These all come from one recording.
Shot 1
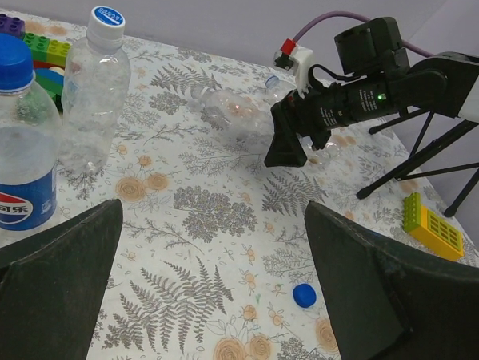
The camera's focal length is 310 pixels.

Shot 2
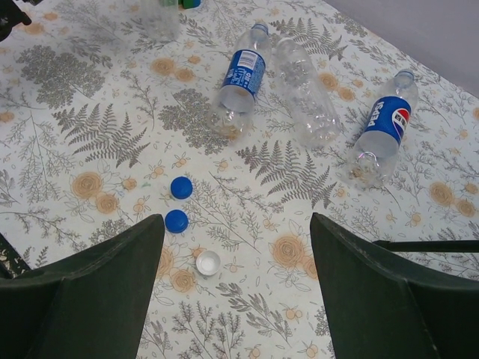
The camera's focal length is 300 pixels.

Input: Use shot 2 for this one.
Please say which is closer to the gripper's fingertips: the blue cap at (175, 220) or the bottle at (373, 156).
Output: The blue cap
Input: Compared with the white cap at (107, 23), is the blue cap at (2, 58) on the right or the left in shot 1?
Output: Left
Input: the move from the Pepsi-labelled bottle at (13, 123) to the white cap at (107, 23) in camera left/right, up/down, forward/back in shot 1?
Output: 3.3 centimeters to the right; 9.6 centimeters up; 7.3 centimeters forward
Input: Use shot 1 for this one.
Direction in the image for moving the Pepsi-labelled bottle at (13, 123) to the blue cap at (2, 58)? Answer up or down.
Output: Up
